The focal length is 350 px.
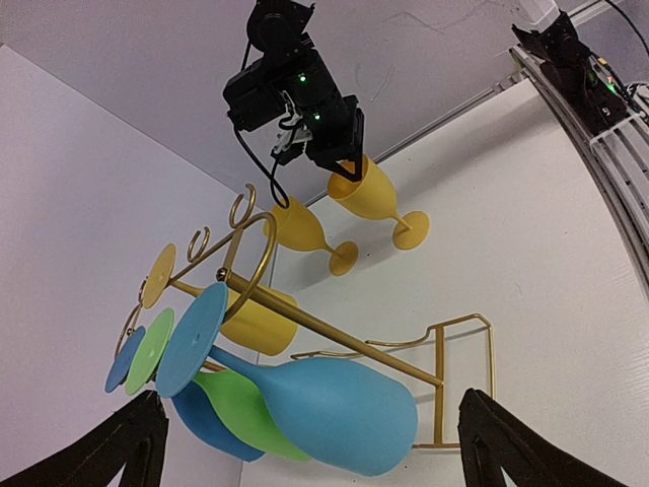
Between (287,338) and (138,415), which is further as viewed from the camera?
(287,338)

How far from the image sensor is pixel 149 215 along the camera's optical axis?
2.321ft

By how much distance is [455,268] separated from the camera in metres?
0.47

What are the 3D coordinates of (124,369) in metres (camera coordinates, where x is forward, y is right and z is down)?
(0.259, -0.169, 0.117)

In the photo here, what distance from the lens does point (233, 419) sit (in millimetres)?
247

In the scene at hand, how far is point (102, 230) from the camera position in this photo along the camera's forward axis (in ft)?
2.02

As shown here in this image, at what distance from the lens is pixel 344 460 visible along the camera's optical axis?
0.664 ft

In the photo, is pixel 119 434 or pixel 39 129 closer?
pixel 119 434

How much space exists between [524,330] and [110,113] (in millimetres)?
940

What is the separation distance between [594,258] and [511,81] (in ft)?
1.39

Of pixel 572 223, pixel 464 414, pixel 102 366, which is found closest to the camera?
pixel 464 414

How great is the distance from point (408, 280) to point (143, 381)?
0.42 m

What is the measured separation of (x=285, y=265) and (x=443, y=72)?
0.56m

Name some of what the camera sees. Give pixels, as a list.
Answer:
- gold wire rack (335, 327)

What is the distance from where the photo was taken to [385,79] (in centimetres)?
63.1

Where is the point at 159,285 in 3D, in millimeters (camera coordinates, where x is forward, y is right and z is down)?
(327, -159, 49)

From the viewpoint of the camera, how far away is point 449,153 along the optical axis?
0.59m

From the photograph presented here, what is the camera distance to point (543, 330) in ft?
1.09
